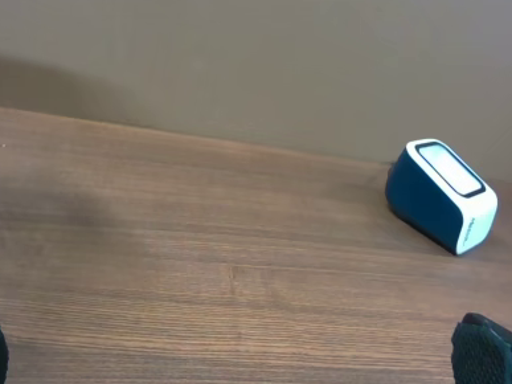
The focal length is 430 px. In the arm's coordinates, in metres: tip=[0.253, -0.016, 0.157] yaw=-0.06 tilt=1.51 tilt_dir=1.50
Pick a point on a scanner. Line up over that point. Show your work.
Scanner: at (445, 197)
Going straight down, the gripper lands: below the image
Gap right in the image ≈ 0.261 m
Gap up in the image ≈ 0.337 m
Image right, in the arm's axes = (cos(yaw), sin(yaw)) = (cos(-0.06), sin(-0.06)) = (0.998, -0.060)
Image up, in the arm's axes = (-sin(yaw), cos(yaw)) = (0.060, 0.998)
Move = gap right × image right + gap up × image up = 0.261 × (0.998, -0.060) + 0.337 × (0.060, 0.998) = (0.281, 0.321) m
Target = tip + move = (0.253, -0.016) + (0.281, 0.321) = (0.534, 0.305) m
Length of the move = √(0.281² + 0.321²) = 0.427 m
Lined up before moving (within 0.02 m)? 0.427 ≥ 0.02, so no
